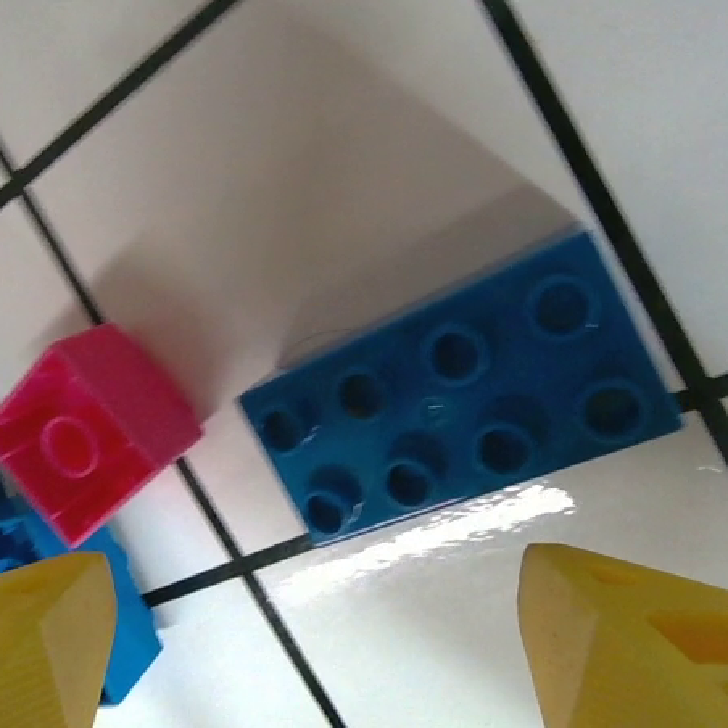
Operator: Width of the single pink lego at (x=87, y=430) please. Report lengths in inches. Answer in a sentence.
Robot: The single pink lego at (x=87, y=430) is approximately 1.5 in in width.
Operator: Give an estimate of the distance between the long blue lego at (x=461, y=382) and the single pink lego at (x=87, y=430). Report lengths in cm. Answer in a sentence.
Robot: A string stretched from the long blue lego at (x=461, y=382) to the single pink lego at (x=87, y=430) would measure 7.1 cm.
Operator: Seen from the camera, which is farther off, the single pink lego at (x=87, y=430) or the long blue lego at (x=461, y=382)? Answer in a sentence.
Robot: Depth comparison of the single pink lego at (x=87, y=430) and the long blue lego at (x=461, y=382): the farther is the single pink lego.
